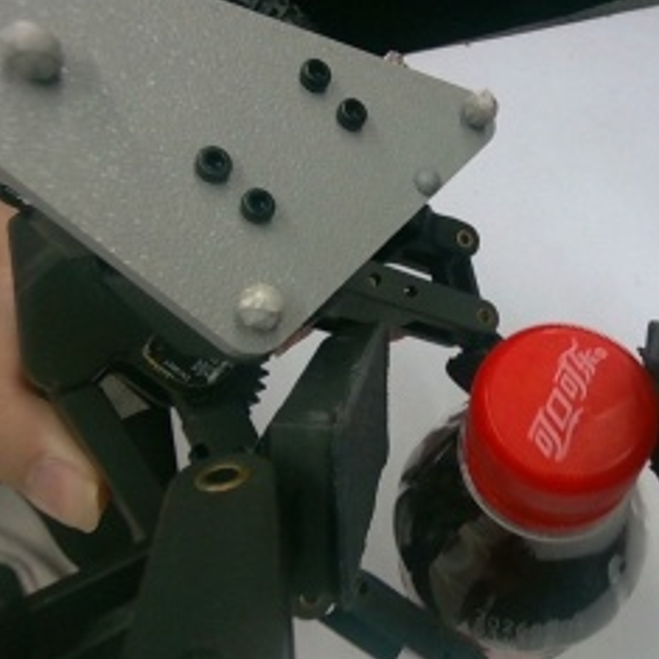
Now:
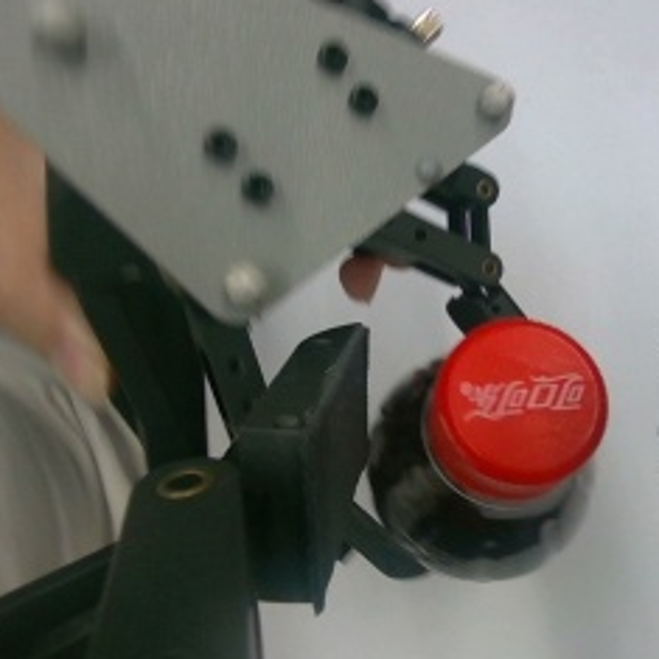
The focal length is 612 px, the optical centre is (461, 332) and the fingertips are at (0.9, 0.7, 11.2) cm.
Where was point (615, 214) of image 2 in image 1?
[580, 282]
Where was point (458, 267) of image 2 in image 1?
[454, 321]
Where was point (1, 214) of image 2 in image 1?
out of view
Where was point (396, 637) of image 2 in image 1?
out of view
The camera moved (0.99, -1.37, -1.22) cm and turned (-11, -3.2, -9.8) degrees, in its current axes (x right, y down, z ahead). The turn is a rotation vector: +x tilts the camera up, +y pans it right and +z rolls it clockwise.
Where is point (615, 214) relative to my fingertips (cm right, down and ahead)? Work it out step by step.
Same point in image 1: (580, 282)
Lens distortion: small
Corrected for the turn = (580, 282) rotated by (11, 3.2, 9.8) degrees = (638, 185)
Shift in y = 185 − 214 = -29 px
Pixels from centre = 185 − 332 = -147 px
Depth = (focal length × move down − pixels from centre × move ahead) / shift = (612 × (-1.37) − (-147) × (-1.22)) / (-29) = (-838.44 − 179.34) / (-29) = -1017.78 / (-29) = 35.1 cm
Right of the camera = (x − centre x) × depth / focal length = (615 − 461) × 35.1 / 612 = 8.8 cm
Down from the camera = (y − centre y) × depth / focal length = (214 − 332) × 35.1 / 612 = -6.8 cm
From the fingertips = (right, down, depth) − fingertips = (8.8, -6.8, 35.1) − (0.9, 0.7, 11.2) = (7.9, -7.5, 23.9) cm
If I closed now, would that point be between the fingertips? no
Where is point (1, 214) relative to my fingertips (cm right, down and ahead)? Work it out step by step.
Same point in image 1: out of view, so can't triangulate
Depth ≈ 15.6 cm
Right of the camera ≈ -11.9 cm
Down from the camera ≈ -3.1 cm
From the fingertips = (right, down, depth) − fingertips = (-11.9, -3.1, 15.6) − (0.9, 0.7, 11.2) = (-12.8, -3.8, 4.4) cm
If I closed now, would that point be between the fingertips? no
